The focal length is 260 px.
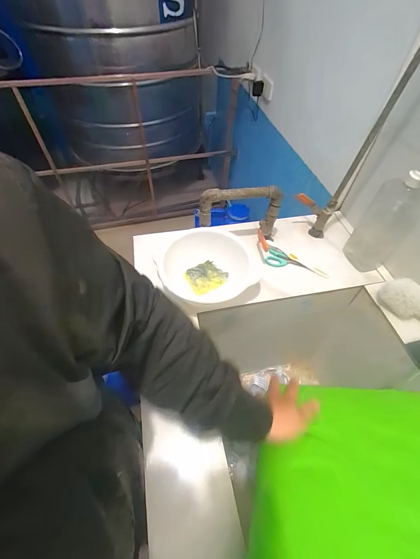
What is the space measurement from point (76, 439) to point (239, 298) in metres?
0.387

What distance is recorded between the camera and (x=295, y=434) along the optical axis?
375 mm

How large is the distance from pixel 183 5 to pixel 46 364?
1.870m

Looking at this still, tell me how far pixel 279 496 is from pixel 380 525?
0.104m

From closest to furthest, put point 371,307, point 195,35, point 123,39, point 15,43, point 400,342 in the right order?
point 400,342 < point 371,307 < point 123,39 < point 195,35 < point 15,43

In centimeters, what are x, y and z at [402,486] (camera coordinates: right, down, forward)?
(22.0, 23.6, 29.5)

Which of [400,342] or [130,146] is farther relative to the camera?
[130,146]

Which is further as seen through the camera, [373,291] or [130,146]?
[130,146]

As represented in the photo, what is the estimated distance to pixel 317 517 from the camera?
0.943 feet

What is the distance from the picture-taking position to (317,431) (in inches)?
14.85

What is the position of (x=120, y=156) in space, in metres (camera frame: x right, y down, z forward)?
(-0.564, -0.768, 1.588)

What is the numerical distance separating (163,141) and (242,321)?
1.385 metres

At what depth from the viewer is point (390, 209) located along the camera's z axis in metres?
0.547

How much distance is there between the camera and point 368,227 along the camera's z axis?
1.953ft

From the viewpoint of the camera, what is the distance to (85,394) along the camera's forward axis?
19.5 cm

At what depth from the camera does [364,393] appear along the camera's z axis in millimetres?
440

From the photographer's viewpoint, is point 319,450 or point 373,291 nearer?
point 319,450

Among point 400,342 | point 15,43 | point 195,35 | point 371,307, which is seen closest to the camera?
point 400,342

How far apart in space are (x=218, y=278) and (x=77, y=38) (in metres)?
1.525

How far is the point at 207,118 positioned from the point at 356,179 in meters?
1.716

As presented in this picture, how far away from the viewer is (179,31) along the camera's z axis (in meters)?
1.340

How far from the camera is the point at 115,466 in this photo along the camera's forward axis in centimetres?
30.6

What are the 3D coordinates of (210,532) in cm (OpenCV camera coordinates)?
(0.0, 35.5, 35.9)
